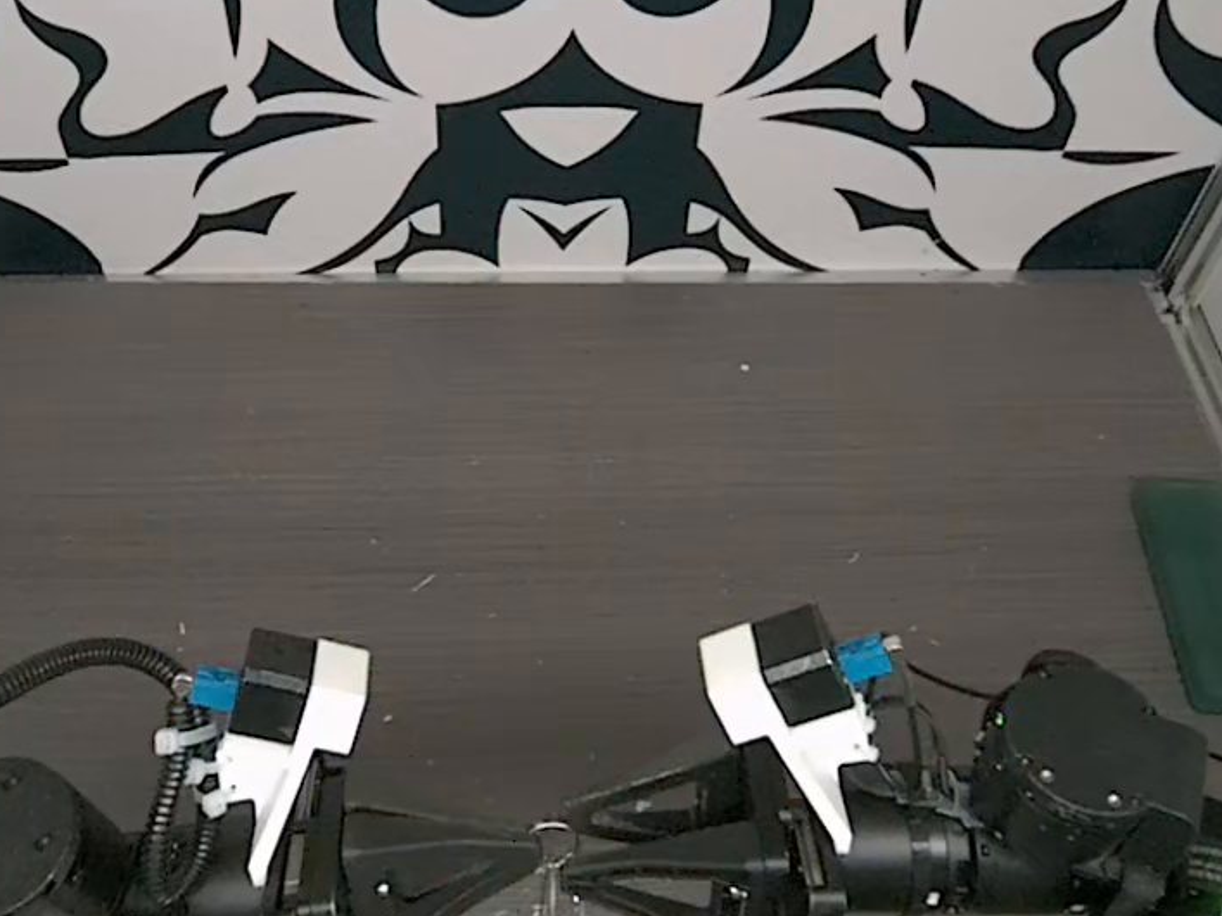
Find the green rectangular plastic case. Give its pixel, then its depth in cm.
(1209, 564), 103.1 cm
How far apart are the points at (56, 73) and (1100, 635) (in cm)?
95.2
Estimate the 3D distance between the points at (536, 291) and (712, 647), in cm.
80.5
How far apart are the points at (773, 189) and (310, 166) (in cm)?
42.3
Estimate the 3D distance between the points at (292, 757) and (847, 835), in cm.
20.6
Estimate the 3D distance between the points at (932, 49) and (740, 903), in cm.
81.6
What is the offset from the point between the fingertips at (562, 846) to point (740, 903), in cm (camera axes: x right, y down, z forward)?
6.7, 1.5, -2.2
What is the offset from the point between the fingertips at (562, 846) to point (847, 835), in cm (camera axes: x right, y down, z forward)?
10.4, -1.6, -3.8
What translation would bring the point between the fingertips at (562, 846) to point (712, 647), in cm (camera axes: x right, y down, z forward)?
5.3, -8.8, -4.6
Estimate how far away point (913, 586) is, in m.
1.031
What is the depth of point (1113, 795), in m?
0.435
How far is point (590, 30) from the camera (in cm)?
107.4
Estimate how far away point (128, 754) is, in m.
0.491
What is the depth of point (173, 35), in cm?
107.1
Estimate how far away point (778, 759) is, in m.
0.469
